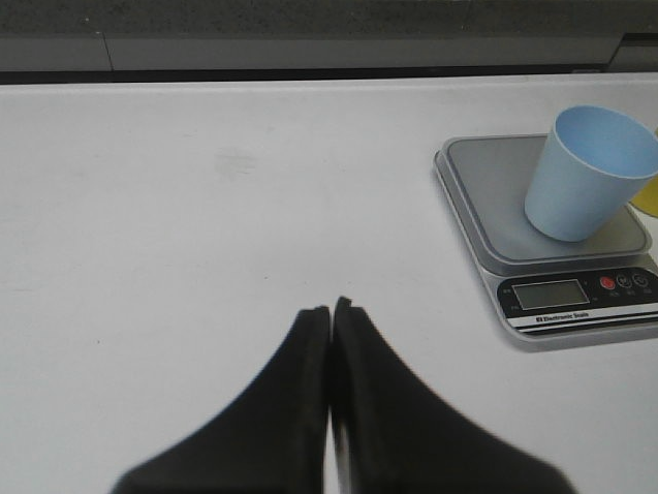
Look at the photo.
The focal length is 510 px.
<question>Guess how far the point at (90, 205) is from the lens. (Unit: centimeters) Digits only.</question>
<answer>43.2</answer>
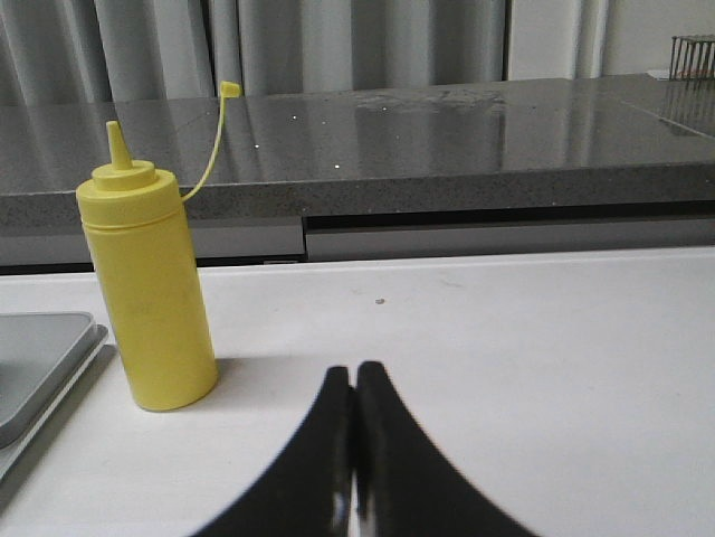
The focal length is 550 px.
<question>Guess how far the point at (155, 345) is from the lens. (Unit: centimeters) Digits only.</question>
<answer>37.2</answer>
